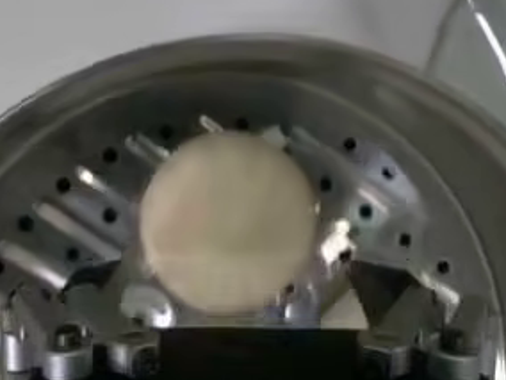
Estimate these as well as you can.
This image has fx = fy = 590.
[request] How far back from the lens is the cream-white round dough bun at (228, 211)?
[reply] 24.3 centimeters
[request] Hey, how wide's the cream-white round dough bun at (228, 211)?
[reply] 7.6 centimeters
